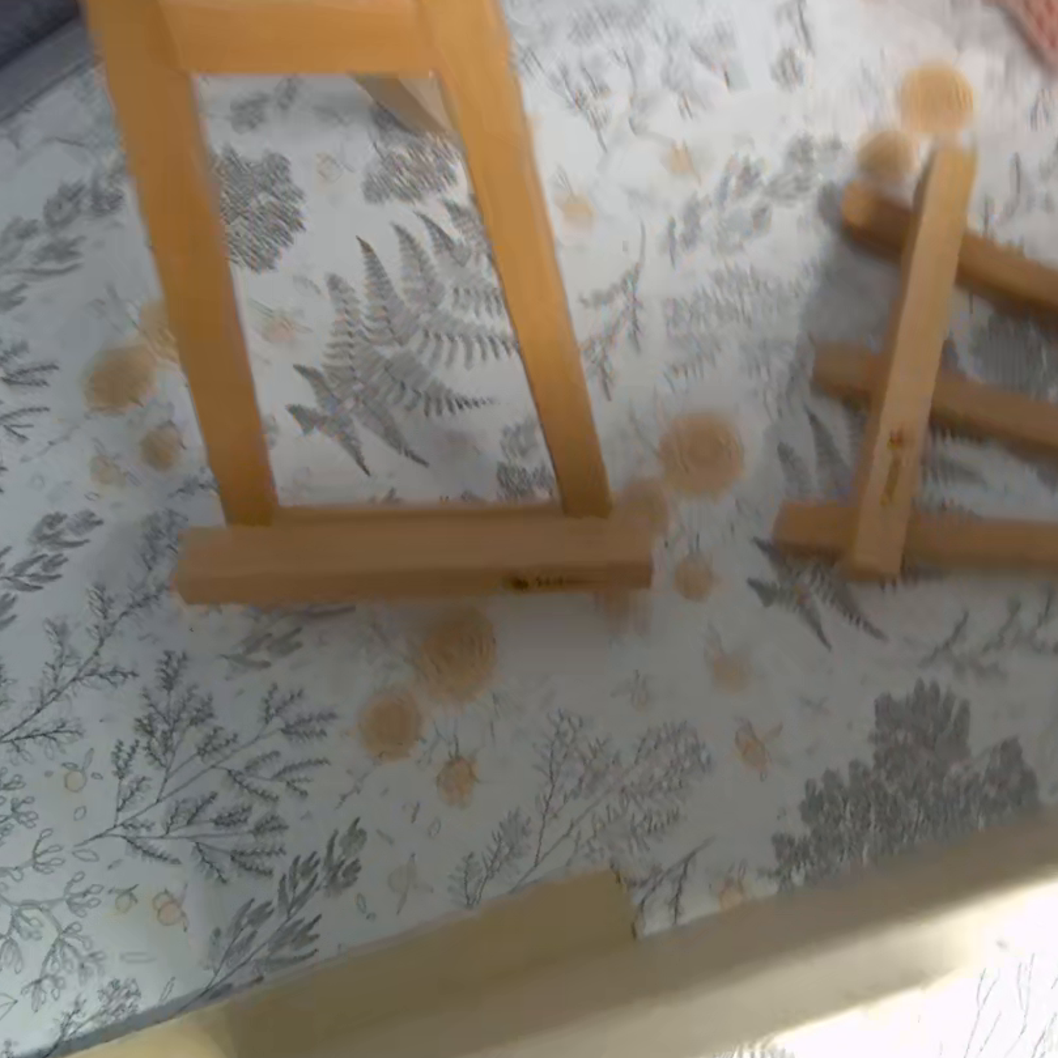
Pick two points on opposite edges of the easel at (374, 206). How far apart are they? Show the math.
True size ~ 11.7 cm
Edges: (151, 246), (539, 178)
Apparent size = sqrt((539 - 151)**2 + (246 - 178)**2) = 394 px
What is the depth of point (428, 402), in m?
0.426
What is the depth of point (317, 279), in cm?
43.1
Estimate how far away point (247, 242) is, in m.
0.432
